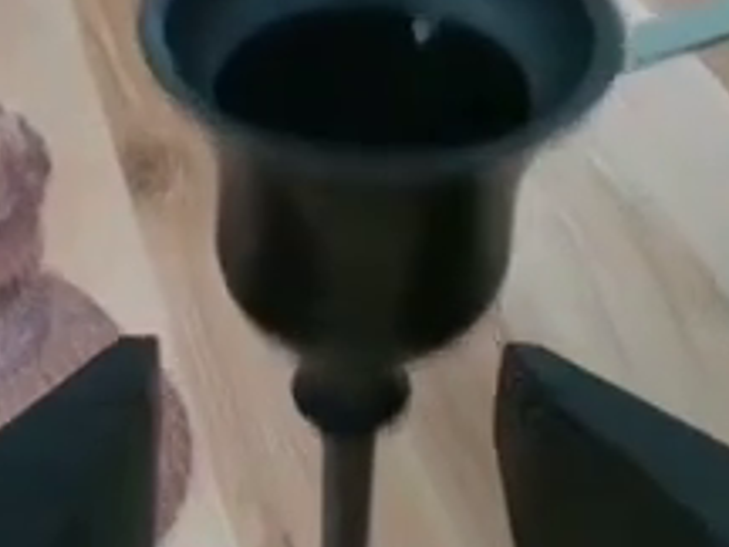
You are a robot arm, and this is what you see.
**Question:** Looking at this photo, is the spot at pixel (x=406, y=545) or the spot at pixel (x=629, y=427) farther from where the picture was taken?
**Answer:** The spot at pixel (x=406, y=545).

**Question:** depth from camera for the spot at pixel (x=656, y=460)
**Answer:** ~8.0cm.

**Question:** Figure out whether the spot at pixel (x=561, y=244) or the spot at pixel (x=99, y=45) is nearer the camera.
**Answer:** The spot at pixel (x=561, y=244).

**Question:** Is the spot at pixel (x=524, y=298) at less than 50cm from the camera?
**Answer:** Yes.

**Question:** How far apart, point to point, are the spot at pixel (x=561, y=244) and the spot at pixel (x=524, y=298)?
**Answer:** ~2.1cm.

